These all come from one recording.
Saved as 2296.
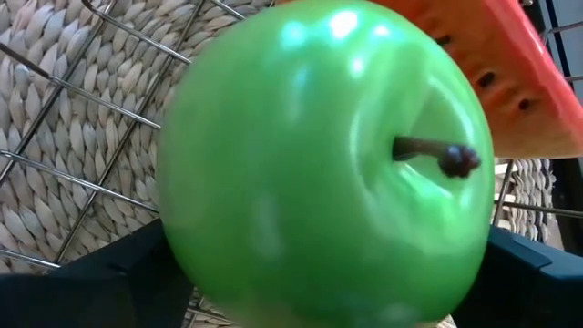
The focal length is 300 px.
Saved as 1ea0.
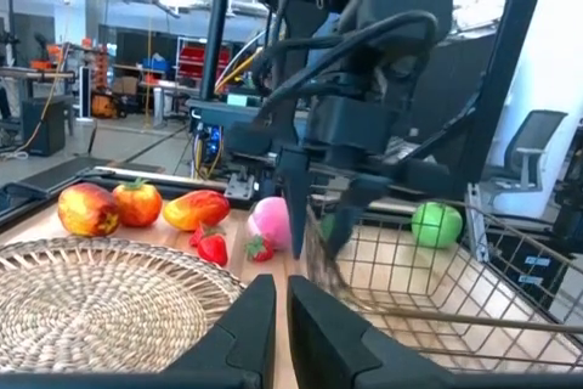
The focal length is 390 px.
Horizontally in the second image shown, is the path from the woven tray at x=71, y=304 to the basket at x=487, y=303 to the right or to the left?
right

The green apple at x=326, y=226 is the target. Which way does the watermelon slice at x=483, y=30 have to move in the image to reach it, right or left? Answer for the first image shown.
left

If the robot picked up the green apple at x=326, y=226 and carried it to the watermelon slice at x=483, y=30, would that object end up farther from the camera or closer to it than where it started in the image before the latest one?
farther

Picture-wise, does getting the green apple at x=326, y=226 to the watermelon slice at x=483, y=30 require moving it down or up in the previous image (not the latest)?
up

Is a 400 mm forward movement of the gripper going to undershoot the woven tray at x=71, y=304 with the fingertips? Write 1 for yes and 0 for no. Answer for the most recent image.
0

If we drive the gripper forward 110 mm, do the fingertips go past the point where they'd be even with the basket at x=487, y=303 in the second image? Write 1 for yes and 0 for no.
0

